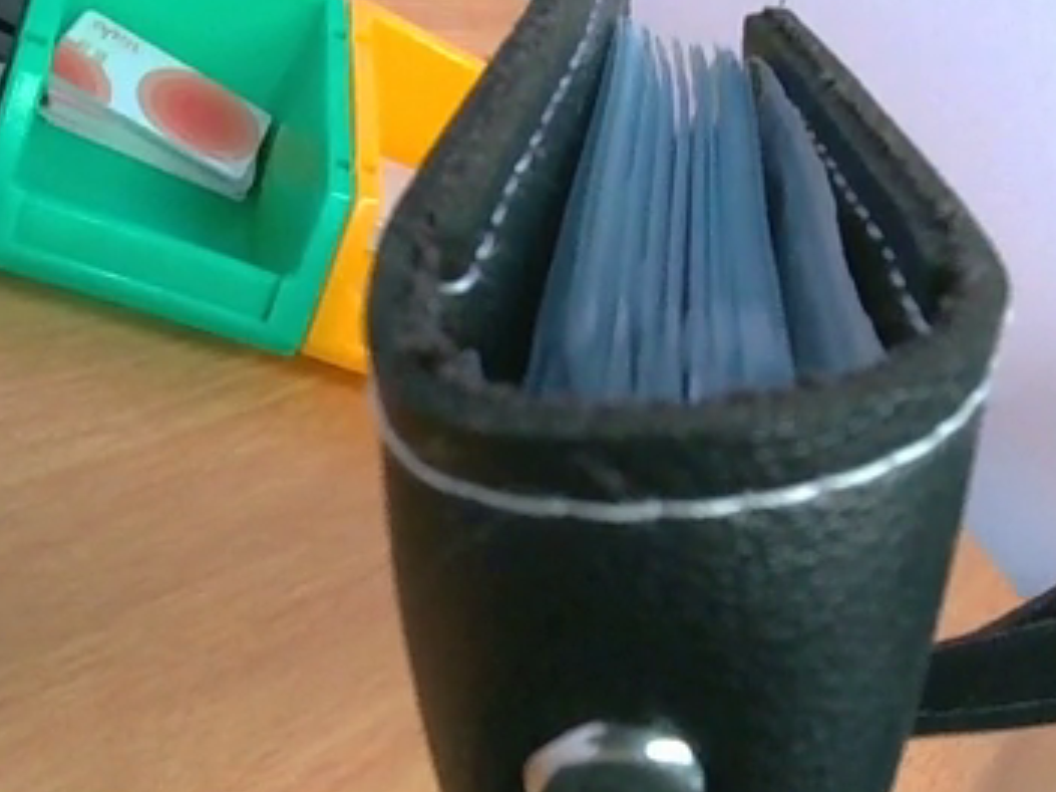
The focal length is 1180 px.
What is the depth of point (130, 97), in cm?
48.9
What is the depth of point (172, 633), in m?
0.387
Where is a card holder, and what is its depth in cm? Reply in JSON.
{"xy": [711, 573], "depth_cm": 4.1}
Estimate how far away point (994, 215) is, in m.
0.733
